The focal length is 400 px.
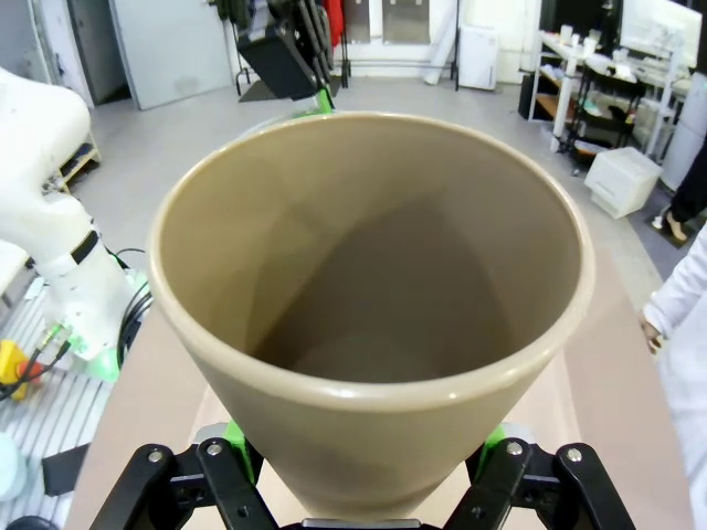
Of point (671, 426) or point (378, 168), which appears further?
point (671, 426)

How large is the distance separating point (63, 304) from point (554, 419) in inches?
25.60

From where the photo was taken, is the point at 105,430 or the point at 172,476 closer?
the point at 172,476

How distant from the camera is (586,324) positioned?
398 mm

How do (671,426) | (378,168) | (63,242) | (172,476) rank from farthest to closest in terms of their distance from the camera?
1. (63,242)
2. (671,426)
3. (378,168)
4. (172,476)

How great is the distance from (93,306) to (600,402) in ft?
2.197

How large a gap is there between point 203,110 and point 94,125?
1.445 meters

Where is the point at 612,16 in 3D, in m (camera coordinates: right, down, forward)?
(2.253, -2.293, 2.492)

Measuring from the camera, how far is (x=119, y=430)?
0.331m

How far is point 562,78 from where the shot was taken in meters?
2.071

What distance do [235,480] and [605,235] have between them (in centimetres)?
218.8

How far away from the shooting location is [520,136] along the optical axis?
2574mm

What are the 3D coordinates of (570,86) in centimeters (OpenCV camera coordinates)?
(132.9, -117.7, 207.2)

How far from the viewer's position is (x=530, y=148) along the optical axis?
2446mm

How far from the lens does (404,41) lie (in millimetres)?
3250

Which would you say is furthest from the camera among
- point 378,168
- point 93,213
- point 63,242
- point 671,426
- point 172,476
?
point 93,213

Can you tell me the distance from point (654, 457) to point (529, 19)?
3.715 m

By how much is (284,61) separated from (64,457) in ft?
1.899

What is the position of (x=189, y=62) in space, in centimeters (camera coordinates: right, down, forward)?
(-164.4, -206.3, 327.6)

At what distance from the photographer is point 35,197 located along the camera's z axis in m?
0.381

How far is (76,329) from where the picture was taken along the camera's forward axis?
1.679 ft

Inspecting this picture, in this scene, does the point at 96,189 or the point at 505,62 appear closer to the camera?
the point at 96,189

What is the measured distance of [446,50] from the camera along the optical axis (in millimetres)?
3163
